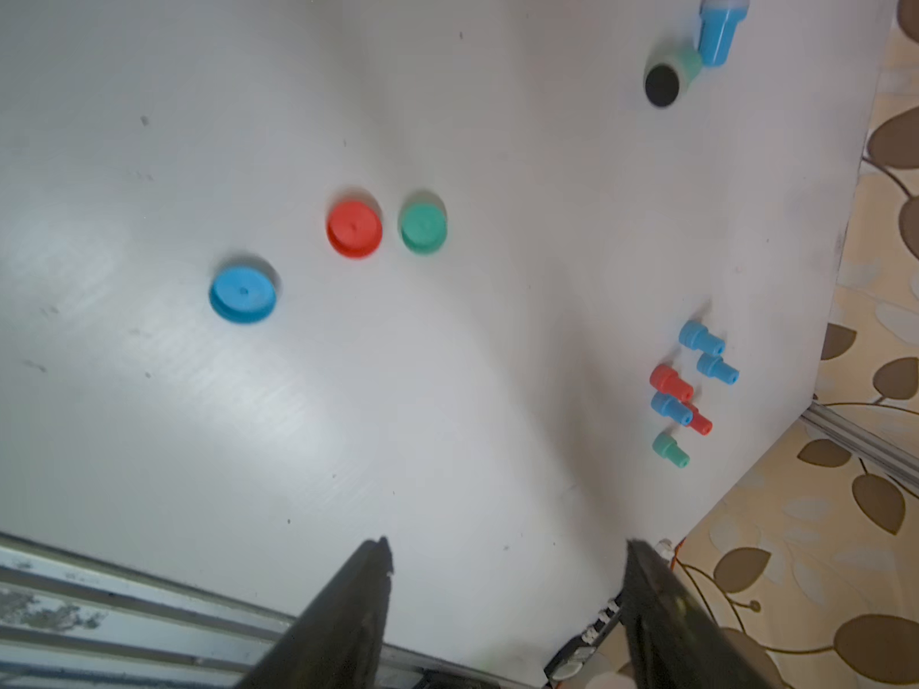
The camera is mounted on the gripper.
**Question:** How wide do my fingers need to spread to hold the green cap at 424,227 (inches)?
**Answer:** Roughly 1.0 inches.

**Question:** Quick one: depth of the red cap at 354,229 (inches)?
**Answer:** Roughly 7.7 inches.

**Question:** What's the z-distance of the green cap at 424,227 from the camera (inches)?
**Answer:** Roughly 8.5 inches.

